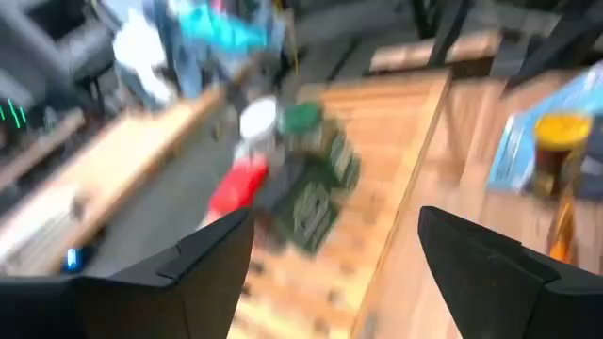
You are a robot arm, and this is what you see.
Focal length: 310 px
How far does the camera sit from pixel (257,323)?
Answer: 0.292 m
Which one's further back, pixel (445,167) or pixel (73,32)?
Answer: Pixel (73,32)
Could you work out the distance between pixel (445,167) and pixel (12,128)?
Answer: 3.225 m
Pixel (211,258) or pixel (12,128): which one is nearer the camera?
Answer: Pixel (211,258)
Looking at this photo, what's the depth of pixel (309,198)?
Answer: 0.290 m
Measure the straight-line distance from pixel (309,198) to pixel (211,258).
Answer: 0.219 m
